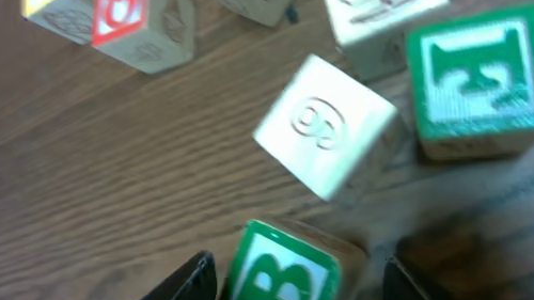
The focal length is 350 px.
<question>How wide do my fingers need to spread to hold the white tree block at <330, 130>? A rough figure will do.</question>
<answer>The white tree block at <330, 130>: about 37 mm.</answer>
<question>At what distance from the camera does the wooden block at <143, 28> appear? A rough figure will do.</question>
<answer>Roughly 132 mm.</answer>
